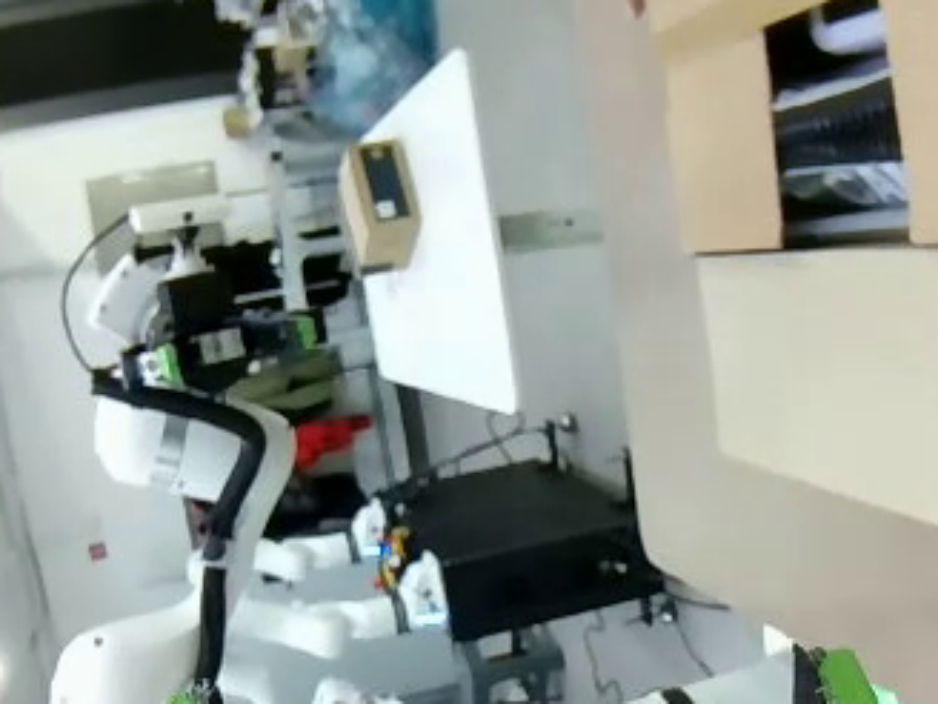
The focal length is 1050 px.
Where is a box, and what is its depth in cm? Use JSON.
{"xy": [381, 210], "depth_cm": 194.5}
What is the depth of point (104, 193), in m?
5.43
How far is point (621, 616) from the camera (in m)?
3.34
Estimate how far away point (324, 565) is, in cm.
321.4
